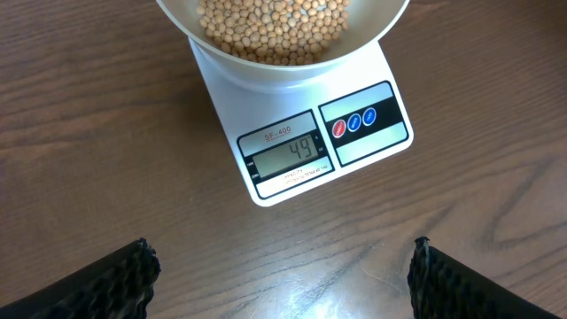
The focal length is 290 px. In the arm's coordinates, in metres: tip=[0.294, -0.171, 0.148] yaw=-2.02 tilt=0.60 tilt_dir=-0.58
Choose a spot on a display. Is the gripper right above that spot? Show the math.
Display: at (296, 151)
Spot straight below the gripper: (267, 222)
Offset right in the picture ≈ 0.022 m
Offset up in the picture ≈ 0.061 m
Picture right, in the arm's axes = (cos(yaw), sin(yaw)) = (cos(-2.02), sin(-2.02)) = (-0.434, -0.901)
Picture up, in the arm's axes = (-sin(yaw), cos(yaw)) = (0.901, -0.434)
Move = offset right × picture right + offset up × picture up = 0.022 × (-0.434, -0.901) + 0.061 × (0.901, -0.434) = (0.045, -0.046) m
New position = tip + move = (0.294, -0.171) + (0.045, -0.046) = (0.339, -0.217) m
Length of the move = √(0.045² + (-0.046)²) = 0.064 m
Lined up (within 0.02 m)? 0.064 ≥ 0.02, so no
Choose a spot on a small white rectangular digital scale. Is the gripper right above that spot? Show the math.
Small white rectangular digital scale: at (310, 131)
Spot straight below the gripper: (267, 222)
Offset right in the picture ≈ 0.033 m
Offset up in the picture ≈ 0.078 m
Picture right, in the arm's axes = (cos(yaw), sin(yaw)) = (cos(-2.02), sin(-2.02)) = (-0.434, -0.901)
Picture up, in the arm's axes = (-sin(yaw), cos(yaw)) = (0.901, -0.434)
Move = offset right × picture right + offset up × picture up = 0.033 × (-0.434, -0.901) + 0.078 × (0.901, -0.434) = (0.056, -0.064) m
New position = tip + move = (0.294, -0.171) + (0.056, -0.064) = (0.350, -0.235) m
Length of the move = √(0.056² + (-0.064)²) = 0.085 m
Lined up (within 0.02 m)? 0.085 ≥ 0.02, so no
